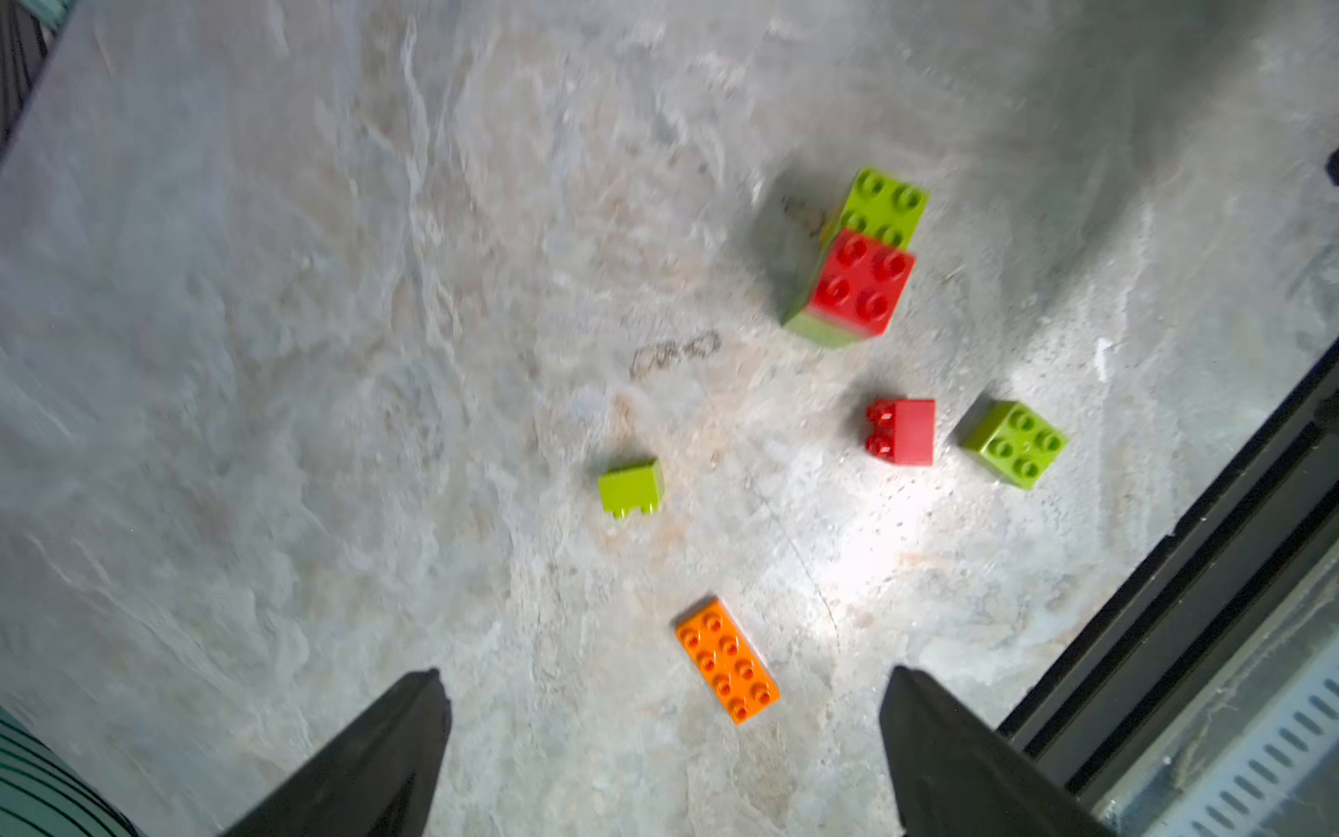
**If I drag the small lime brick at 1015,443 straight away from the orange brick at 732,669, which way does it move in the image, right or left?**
right

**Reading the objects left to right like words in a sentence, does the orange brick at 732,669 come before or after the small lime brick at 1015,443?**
before

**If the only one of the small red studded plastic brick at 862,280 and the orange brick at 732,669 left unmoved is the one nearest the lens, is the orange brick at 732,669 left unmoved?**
no

